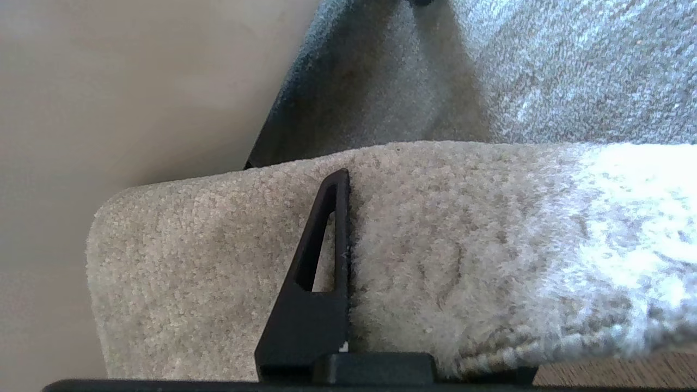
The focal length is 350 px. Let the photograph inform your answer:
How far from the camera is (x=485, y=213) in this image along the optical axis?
0.353 feet

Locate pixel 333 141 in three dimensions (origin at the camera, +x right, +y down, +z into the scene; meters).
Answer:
(-0.025, -0.082, 0.518)

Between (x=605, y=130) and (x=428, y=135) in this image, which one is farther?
(x=428, y=135)

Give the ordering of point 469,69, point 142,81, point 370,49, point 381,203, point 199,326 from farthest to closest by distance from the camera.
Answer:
point 370,49, point 469,69, point 142,81, point 199,326, point 381,203

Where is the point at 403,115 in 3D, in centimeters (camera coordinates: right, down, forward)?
(6.3, -9.5, 40.8)

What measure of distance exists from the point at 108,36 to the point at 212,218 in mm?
119

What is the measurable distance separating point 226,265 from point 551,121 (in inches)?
10.42

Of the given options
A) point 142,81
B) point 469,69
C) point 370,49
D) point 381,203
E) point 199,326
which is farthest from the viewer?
point 370,49

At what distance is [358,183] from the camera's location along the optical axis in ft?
0.438

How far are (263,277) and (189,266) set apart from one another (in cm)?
4.3

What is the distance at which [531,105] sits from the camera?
29.2cm

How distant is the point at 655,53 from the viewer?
0.231m

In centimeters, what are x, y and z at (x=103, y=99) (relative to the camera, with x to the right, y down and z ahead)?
(-15.0, -5.9, 21.1)

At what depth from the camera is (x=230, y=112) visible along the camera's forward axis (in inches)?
10.75

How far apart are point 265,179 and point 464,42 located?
0.942ft

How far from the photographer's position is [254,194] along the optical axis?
0.154 meters

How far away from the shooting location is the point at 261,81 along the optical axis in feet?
0.867

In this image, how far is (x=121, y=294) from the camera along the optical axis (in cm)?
17.9

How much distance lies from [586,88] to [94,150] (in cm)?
35.6

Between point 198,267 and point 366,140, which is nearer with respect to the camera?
point 198,267

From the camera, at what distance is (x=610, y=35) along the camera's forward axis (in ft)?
0.826

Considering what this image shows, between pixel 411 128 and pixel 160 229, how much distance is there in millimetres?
292

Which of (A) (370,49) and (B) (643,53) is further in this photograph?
(A) (370,49)
